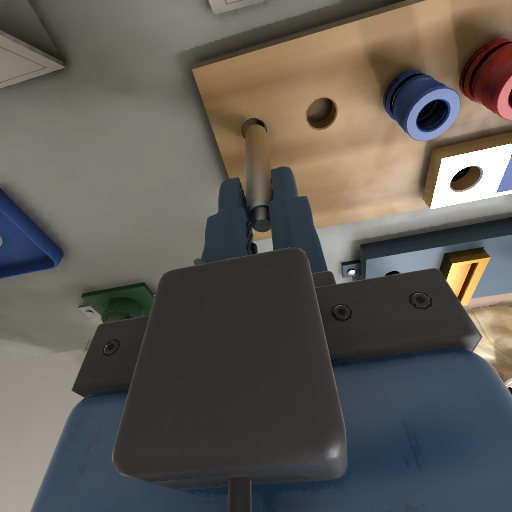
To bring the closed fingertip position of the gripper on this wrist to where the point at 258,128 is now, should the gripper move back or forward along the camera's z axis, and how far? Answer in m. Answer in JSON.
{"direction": "forward", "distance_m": 0.045}

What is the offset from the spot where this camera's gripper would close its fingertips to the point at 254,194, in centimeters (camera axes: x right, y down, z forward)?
(-0.3, 0.2, -1.2)

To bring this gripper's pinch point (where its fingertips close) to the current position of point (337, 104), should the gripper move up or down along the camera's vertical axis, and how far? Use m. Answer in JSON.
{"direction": "up", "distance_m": 0.074}

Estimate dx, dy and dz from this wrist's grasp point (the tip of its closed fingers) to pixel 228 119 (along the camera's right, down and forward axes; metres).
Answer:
(-0.022, -0.066, 0.053)

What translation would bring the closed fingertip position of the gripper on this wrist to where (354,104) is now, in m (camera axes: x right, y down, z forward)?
(0.067, -0.075, 0.048)

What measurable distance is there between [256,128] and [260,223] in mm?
98

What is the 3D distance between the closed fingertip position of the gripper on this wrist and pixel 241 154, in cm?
8.8

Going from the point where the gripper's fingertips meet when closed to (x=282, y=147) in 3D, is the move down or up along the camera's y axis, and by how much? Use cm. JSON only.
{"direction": "up", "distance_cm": 5.2}

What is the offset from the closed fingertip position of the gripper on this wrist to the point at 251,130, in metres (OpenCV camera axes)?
(-0.006, -0.054, 0.044)

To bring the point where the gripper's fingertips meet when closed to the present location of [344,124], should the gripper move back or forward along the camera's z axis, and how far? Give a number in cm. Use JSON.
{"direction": "forward", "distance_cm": 5.8}

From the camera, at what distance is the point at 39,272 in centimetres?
34.6

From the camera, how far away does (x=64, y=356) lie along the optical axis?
92.7 centimetres

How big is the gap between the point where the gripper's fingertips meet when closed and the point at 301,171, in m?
0.099

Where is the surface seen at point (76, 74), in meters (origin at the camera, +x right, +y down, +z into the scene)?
(-0.127, -0.128, 0.202)

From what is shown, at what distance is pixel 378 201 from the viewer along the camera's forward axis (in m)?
0.262

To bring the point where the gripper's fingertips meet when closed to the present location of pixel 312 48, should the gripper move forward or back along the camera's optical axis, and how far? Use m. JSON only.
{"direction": "forward", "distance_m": 0.024}

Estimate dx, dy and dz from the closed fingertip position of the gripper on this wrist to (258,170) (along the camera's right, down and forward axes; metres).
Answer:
(-0.001, -0.014, 0.003)

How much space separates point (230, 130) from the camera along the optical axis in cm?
21.4
